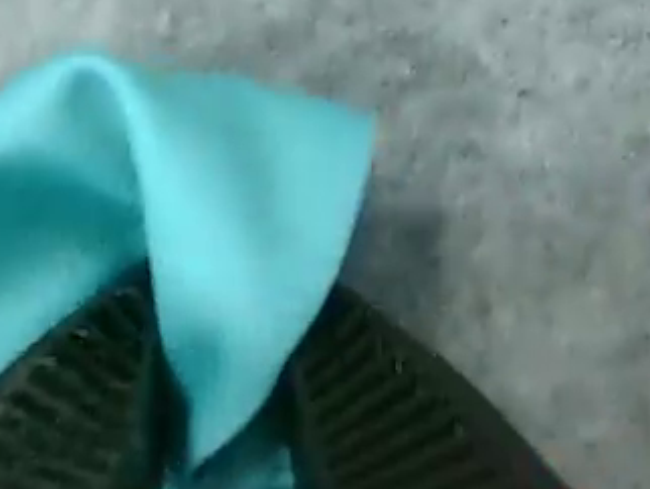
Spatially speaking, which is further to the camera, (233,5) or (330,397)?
(233,5)

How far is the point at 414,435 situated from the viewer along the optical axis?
9.9 cm

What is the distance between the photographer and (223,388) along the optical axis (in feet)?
0.379

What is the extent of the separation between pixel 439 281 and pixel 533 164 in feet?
0.074

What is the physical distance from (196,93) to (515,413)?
0.218 ft

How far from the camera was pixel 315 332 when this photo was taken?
0.116 meters

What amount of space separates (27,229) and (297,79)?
0.045 metres

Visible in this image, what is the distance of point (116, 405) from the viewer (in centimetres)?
10.2

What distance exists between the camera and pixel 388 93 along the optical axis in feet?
0.450

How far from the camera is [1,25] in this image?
13.5 cm

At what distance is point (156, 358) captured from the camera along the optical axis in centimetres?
11.2

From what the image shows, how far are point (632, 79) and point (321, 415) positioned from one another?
0.073 m

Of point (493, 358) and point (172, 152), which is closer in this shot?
point (172, 152)

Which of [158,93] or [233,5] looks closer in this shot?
[158,93]

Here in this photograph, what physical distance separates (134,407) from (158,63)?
0.056 metres

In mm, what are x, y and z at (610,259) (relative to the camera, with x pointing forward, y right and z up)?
(139, 42, -2)

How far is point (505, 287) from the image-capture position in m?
0.139

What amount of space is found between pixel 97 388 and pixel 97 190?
1.19 inches

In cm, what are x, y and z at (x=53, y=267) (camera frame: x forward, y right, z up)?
(12.6, -3.7, -0.3)

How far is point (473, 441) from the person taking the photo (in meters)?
0.097

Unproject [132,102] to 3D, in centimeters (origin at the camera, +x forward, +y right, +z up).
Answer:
(11.2, -2.4, 1.8)
